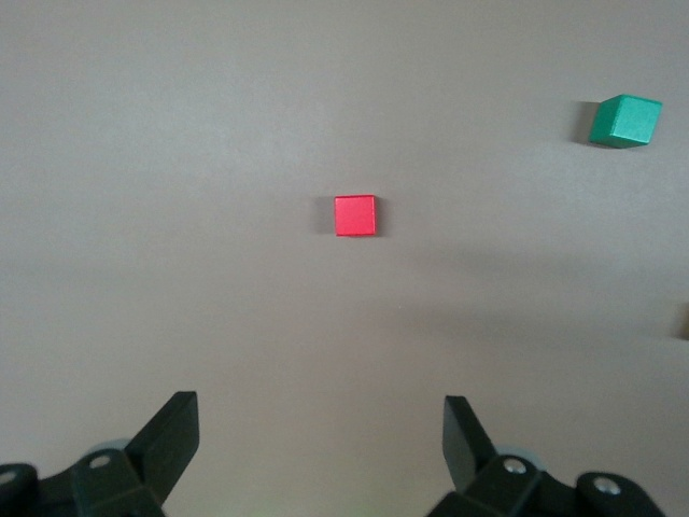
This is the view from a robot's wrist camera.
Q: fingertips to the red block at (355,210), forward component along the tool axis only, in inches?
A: 14.3 in ahead.
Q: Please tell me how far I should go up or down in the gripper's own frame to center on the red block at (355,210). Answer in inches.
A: It's 3.8 in up in the gripper's frame.
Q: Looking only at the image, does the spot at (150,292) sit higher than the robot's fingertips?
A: Yes.
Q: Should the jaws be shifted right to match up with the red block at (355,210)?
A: Yes
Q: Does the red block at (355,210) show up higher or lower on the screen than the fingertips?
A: The red block at (355,210) is higher in the photo.
